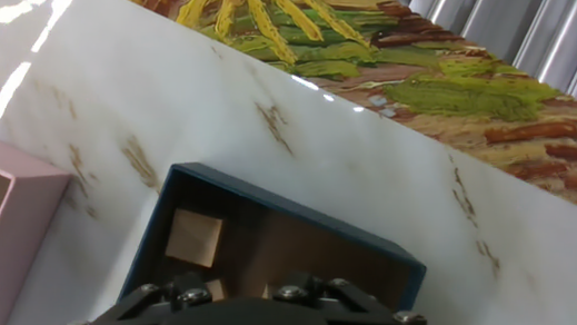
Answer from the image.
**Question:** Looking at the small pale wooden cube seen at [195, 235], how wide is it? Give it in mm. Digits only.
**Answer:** 29

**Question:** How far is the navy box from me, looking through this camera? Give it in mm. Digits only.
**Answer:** 337

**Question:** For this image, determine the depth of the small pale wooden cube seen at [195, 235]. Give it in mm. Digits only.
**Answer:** 313

